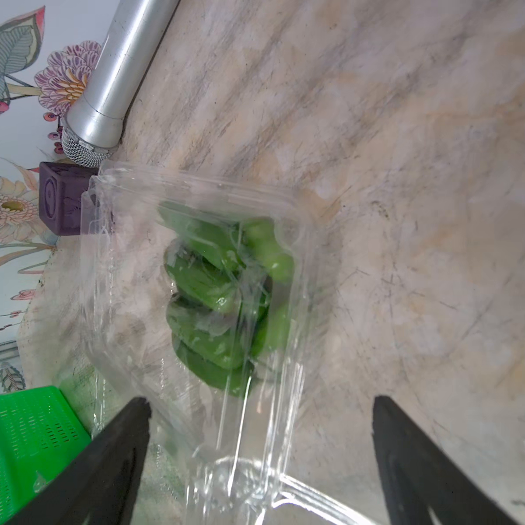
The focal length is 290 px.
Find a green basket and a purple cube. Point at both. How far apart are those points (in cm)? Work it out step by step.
Green basket: at (32, 436), depth ≈ 37.6 cm
Purple cube: at (64, 179), depth ≈ 27.0 cm
Gap in the image plane ≈ 30.3 cm
Depth gap = 37.6 - 27.0 = 10.6 cm
Straight-line distance = sqrt(gap in the image plane^2 + depth gap^2) = sqrt(30.3^2 + 10.6^2) = 32.1 cm
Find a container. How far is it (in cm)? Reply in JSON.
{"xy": [201, 298], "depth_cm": 17.9}
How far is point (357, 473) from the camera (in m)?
0.159
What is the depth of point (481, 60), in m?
0.114
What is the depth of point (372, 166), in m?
0.143
